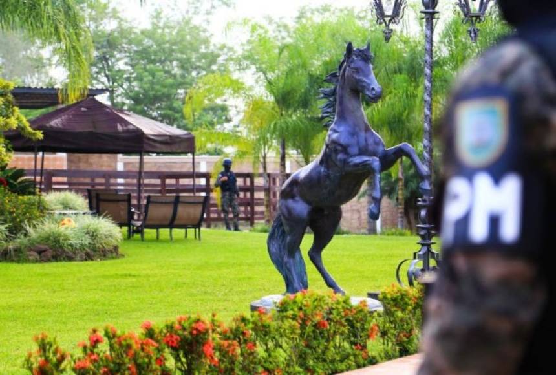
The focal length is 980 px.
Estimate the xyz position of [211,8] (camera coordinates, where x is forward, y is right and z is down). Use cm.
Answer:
(5881, -402, -1074)

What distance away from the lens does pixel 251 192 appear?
29.8m

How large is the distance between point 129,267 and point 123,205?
575 cm

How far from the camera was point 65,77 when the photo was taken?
1966 cm

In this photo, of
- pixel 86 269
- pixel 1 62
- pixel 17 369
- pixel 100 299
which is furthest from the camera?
pixel 1 62

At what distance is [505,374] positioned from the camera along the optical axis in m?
1.17

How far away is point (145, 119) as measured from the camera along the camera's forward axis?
68.5ft

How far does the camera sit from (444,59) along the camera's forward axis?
26.9 meters

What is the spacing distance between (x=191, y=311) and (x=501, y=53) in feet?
29.4

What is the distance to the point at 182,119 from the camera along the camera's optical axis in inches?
2008

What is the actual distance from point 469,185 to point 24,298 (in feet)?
34.7

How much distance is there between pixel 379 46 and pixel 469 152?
26409 millimetres

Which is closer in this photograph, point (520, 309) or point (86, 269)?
point (520, 309)

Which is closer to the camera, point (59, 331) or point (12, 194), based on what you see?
point (59, 331)

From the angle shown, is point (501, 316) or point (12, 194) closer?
point (501, 316)

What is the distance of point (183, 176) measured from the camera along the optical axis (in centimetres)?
2858

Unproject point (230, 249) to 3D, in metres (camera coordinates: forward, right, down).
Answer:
(18.08, -0.88, 1.14)

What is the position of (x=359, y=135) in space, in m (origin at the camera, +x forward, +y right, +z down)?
(8.23, 0.69, -0.44)

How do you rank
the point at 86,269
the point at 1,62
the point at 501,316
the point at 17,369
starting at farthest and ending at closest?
1. the point at 1,62
2. the point at 86,269
3. the point at 17,369
4. the point at 501,316

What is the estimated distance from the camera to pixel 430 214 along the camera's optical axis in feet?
4.72

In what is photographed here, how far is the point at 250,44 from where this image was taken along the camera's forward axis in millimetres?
32000

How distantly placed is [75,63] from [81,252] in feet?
13.2

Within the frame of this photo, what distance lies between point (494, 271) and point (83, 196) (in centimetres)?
2467
